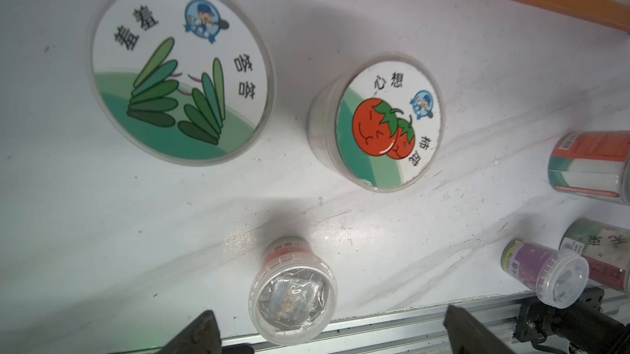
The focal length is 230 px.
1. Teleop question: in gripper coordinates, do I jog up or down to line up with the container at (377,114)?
up
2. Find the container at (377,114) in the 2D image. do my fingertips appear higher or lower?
lower
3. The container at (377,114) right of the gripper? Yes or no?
yes
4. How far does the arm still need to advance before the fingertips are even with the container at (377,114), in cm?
8.7 centimeters
